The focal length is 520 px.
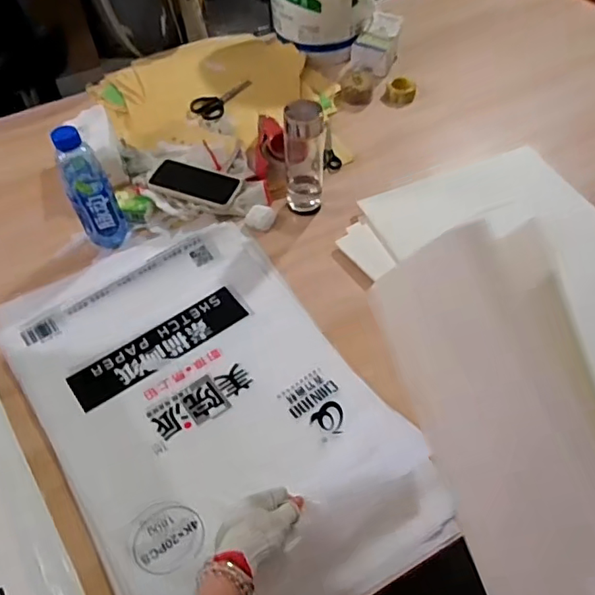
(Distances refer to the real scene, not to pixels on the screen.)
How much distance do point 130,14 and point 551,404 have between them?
1.29 metres

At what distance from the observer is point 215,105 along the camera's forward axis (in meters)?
1.10

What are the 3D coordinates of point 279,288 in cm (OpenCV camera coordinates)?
(-2.9, -1.1, 83.8)

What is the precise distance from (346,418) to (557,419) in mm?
320

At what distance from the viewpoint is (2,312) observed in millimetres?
814

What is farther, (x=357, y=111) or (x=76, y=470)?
(x=357, y=111)

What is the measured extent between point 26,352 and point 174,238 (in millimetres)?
305

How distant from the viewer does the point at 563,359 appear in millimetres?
431

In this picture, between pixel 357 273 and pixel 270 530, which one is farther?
pixel 357 273

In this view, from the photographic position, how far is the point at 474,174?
36.79 inches

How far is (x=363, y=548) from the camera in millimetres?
590

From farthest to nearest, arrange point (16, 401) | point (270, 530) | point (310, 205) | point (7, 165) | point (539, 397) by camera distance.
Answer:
point (7, 165)
point (310, 205)
point (16, 401)
point (270, 530)
point (539, 397)

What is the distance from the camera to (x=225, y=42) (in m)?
1.28

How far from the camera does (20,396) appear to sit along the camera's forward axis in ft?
2.39

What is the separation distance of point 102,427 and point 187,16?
3.524 feet

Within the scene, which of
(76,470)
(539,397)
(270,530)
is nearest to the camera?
(539,397)

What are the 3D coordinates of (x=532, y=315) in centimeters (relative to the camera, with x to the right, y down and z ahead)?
(19.9, 1.7, 44.5)

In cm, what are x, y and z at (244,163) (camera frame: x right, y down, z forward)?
(-10.3, -25.1, 103.0)

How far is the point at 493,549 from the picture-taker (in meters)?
0.47

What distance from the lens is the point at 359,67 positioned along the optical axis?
3.985ft

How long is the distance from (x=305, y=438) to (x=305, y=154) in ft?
1.64

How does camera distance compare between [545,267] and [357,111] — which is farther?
[357,111]

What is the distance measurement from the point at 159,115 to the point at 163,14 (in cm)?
35.1
